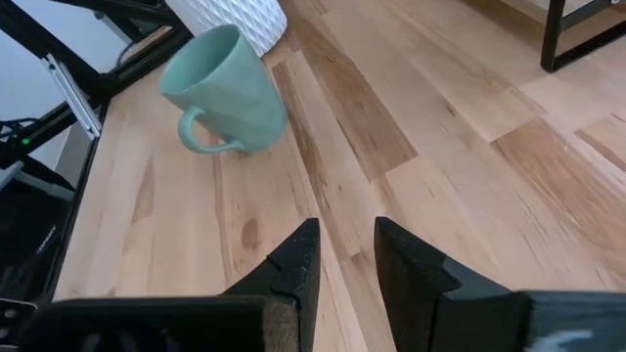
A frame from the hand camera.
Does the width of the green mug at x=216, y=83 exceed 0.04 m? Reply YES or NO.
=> YES.
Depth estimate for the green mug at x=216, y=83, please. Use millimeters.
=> Looks like 254 mm.
